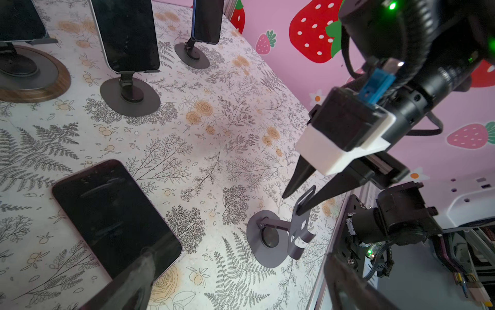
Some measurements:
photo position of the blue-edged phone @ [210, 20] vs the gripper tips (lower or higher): higher
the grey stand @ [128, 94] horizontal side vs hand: left
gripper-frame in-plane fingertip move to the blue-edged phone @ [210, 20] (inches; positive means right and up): [-2.3, 7.0]
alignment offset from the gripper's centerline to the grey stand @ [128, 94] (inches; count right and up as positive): [-7.1, 2.1]
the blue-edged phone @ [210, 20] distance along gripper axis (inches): 15.9
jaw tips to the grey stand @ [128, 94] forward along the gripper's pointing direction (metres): 0.244
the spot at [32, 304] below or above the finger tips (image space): below
